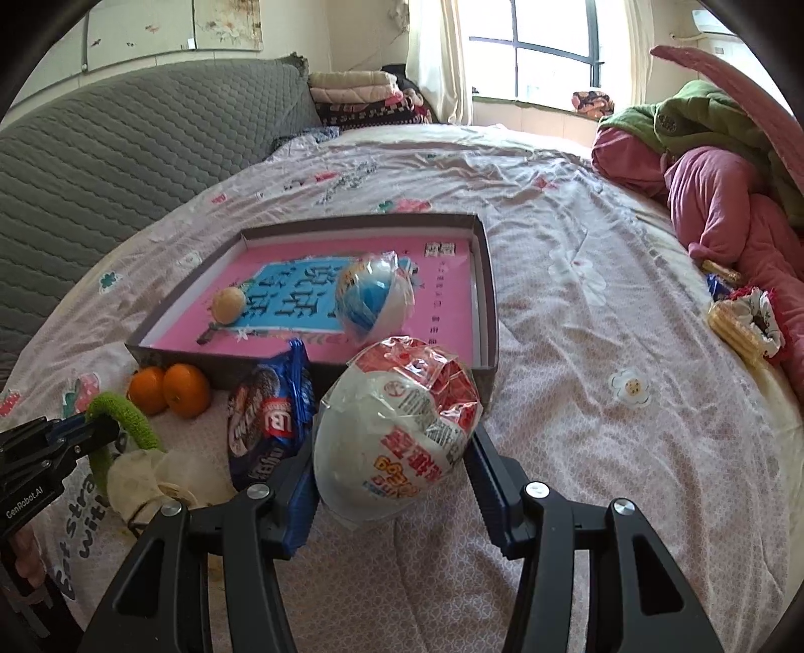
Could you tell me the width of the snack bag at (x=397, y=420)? 4.4 cm
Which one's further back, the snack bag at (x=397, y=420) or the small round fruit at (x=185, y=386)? the small round fruit
